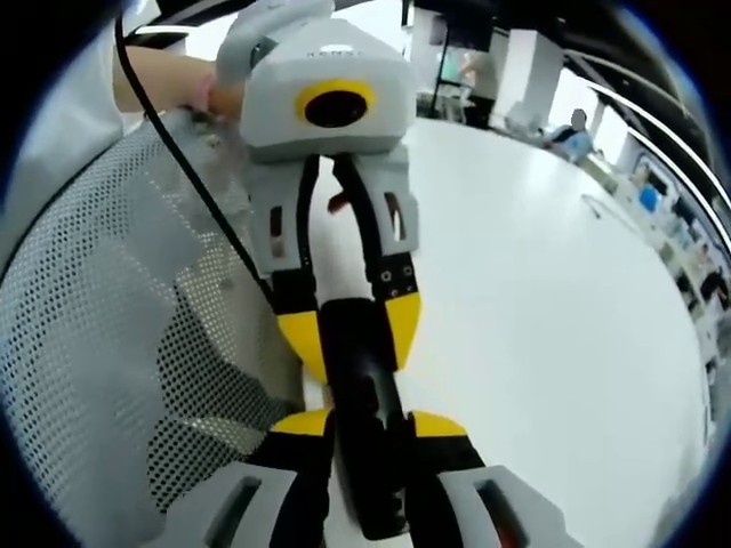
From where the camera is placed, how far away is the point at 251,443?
124 mm

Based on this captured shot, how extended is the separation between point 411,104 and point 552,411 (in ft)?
0.69

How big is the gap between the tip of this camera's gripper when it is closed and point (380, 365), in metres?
0.01

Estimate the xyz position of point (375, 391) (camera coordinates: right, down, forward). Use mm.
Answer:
(4, 53, 122)

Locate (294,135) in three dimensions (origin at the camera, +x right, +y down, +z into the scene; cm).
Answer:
(-3.1, -6.6, 8.2)

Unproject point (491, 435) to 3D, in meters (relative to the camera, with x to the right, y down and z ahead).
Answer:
(0.079, 0.092, 0.120)

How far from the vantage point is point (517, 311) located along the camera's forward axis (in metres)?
0.18

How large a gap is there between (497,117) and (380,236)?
3.58 metres

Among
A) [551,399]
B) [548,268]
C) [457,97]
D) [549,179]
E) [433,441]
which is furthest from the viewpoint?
[457,97]

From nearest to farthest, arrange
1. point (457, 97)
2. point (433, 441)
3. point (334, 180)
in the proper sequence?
point (433, 441), point (334, 180), point (457, 97)

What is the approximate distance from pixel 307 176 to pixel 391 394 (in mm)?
125

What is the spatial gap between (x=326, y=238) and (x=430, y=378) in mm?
149

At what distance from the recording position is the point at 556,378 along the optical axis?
0.14m

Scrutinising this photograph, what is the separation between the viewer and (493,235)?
240 millimetres

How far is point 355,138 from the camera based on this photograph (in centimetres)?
9.3

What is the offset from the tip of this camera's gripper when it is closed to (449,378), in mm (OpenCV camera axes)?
(42, 1, 17)

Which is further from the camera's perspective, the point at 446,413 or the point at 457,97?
the point at 457,97

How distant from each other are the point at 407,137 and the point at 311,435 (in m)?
0.53

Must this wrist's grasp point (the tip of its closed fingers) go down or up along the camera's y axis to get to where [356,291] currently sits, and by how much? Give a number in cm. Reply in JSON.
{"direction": "up", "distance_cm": 5.6}

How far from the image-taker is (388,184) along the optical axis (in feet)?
0.39

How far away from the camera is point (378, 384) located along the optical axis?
12.4 centimetres

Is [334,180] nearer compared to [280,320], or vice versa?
[280,320]

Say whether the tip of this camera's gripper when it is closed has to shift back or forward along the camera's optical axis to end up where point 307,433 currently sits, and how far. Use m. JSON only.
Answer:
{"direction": "back", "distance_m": 0.047}

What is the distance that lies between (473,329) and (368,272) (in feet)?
0.31

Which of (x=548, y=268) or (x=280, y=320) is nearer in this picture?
(x=280, y=320)

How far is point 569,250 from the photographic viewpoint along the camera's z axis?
245 millimetres

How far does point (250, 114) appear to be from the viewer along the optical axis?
64 millimetres
